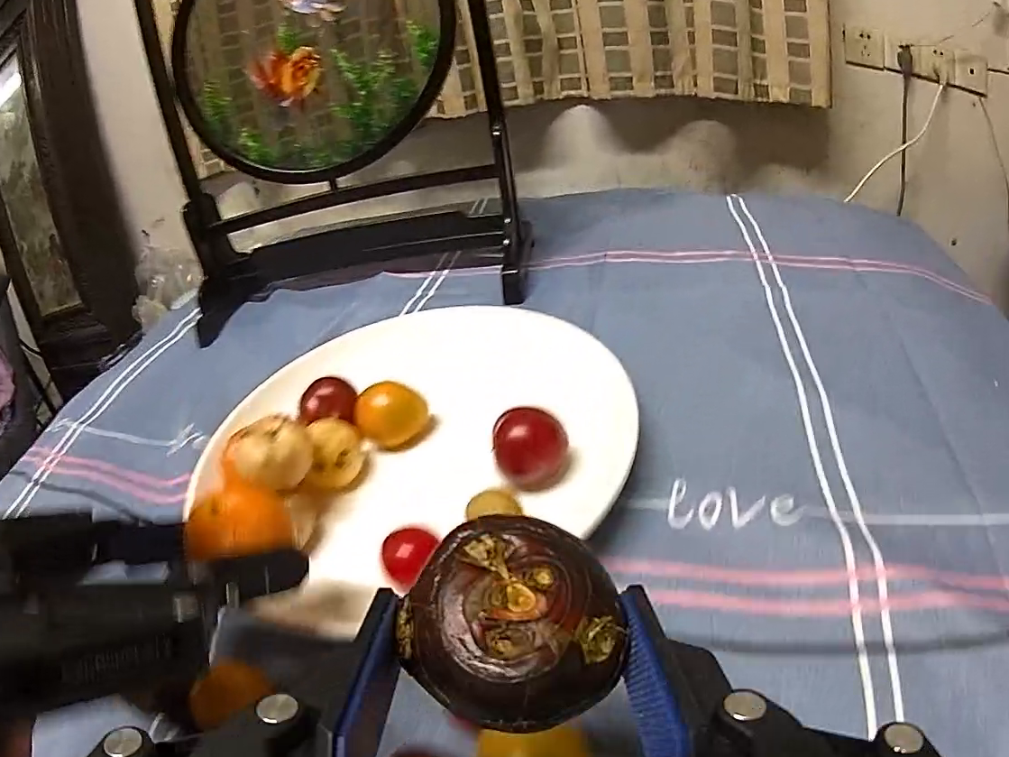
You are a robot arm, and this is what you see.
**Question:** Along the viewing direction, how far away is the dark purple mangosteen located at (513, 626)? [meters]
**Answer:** Its depth is about 0.099 m.

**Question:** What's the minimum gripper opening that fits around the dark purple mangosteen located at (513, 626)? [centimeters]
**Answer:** I'd estimate 4.4 cm.

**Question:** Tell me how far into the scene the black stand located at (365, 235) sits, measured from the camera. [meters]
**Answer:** About 0.509 m from the camera.

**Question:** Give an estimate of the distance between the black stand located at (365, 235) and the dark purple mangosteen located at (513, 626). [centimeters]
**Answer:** Around 50.6 cm.

